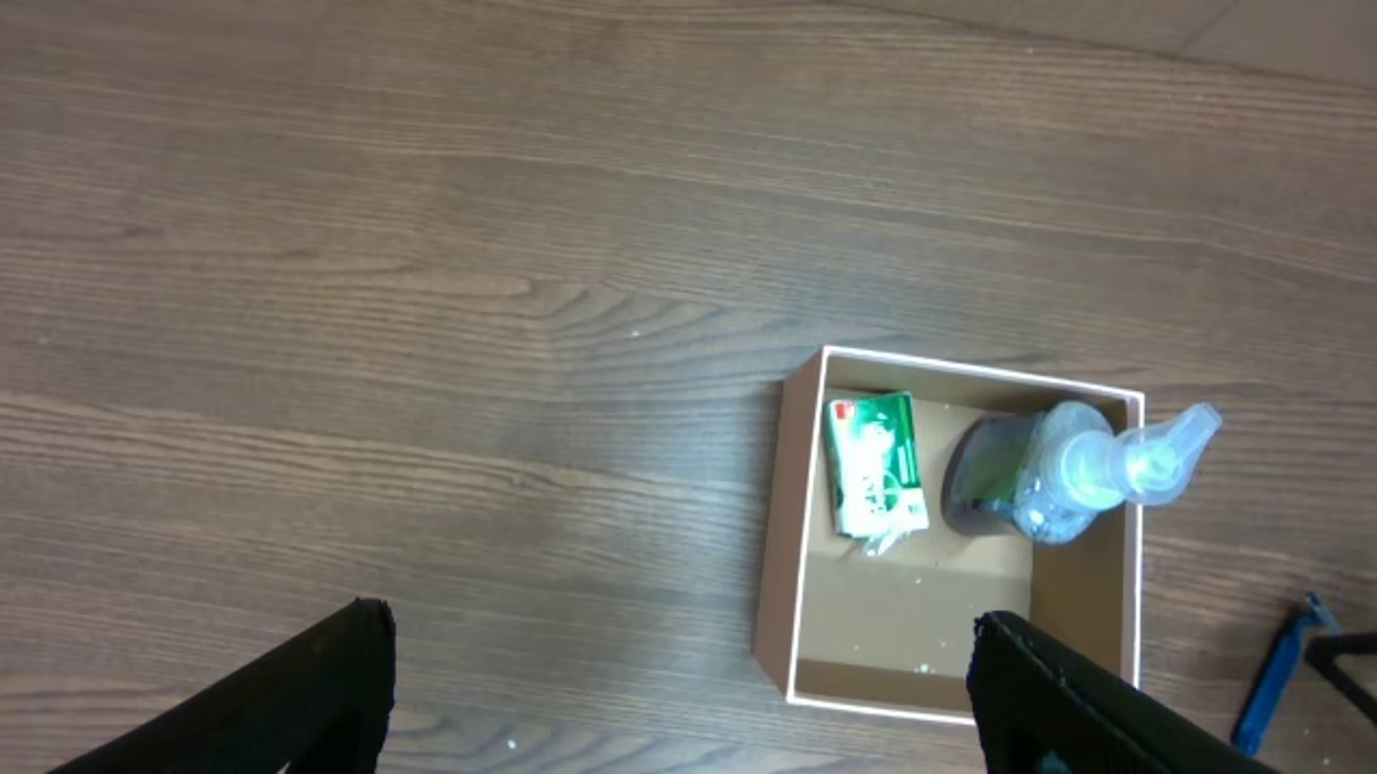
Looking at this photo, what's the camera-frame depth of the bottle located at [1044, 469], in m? 0.369
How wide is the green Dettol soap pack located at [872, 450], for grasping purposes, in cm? 5.5
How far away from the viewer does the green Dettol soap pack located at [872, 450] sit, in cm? 44.4
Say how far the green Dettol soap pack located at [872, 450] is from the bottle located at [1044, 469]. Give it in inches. 4.1
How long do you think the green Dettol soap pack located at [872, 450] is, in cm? 10.2
